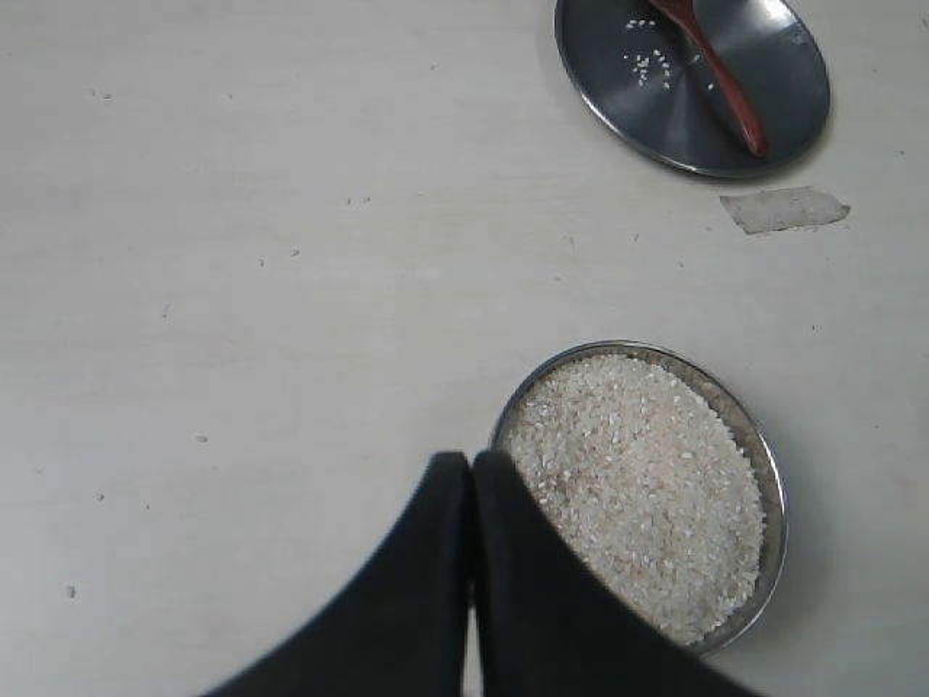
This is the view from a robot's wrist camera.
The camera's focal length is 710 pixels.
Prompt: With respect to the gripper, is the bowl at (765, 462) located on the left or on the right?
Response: right

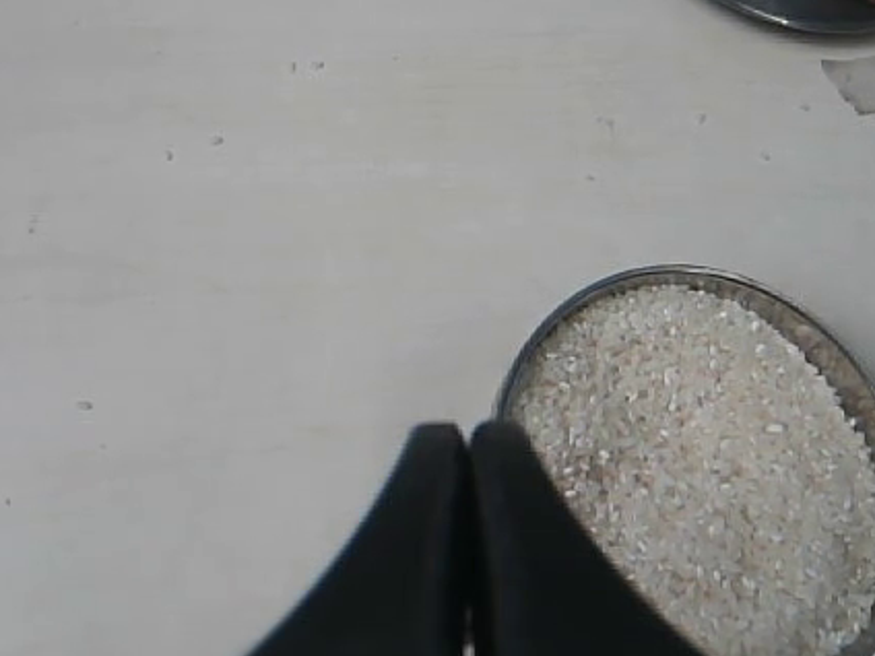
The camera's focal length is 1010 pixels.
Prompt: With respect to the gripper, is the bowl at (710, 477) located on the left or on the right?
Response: right

